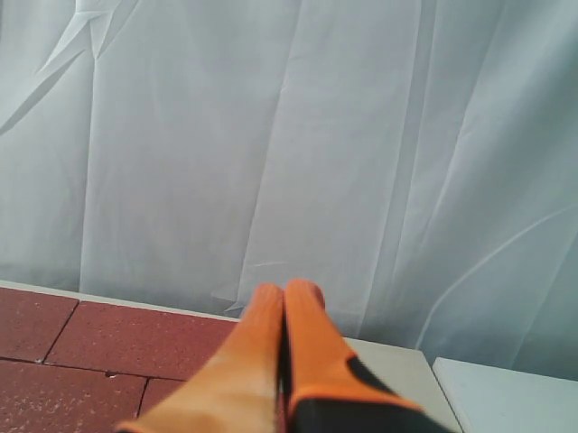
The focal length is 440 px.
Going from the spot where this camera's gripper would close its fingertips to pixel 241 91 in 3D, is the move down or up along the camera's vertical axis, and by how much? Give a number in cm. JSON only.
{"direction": "up", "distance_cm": 17.9}

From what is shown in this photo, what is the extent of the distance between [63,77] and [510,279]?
2.439 feet

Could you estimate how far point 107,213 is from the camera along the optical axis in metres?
0.669

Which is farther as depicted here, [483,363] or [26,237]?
[483,363]

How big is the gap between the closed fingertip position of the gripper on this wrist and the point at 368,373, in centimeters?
4.6

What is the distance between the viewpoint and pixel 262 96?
61.7 centimetres

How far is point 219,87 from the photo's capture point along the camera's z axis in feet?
2.005

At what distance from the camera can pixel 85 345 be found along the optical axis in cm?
52.0

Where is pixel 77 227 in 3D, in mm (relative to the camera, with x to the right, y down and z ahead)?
(-317, 45, 675)

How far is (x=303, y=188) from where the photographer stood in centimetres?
66.8

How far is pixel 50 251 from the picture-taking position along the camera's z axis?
0.687 m

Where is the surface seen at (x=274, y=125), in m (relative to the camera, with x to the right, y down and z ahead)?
(-0.020, -0.103, 0.632)

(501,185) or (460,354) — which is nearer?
(501,185)

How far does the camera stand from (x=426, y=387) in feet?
2.202

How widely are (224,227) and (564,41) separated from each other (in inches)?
21.28

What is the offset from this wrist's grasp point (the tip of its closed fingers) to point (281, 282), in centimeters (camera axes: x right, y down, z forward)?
(-1.0, 10.7, 60.6)

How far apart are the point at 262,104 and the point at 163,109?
136 mm

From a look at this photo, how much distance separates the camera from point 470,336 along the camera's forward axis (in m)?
0.779

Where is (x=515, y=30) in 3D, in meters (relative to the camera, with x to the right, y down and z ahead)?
(0.303, -0.225, 0.600)

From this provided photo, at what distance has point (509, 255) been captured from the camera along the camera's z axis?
724 millimetres

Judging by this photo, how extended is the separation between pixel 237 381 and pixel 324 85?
1.892 feet

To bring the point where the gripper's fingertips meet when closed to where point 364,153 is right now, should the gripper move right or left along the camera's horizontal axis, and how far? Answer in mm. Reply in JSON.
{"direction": "right", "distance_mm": 113}

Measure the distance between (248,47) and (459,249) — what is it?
17.70 inches

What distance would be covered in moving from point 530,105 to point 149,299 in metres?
0.644
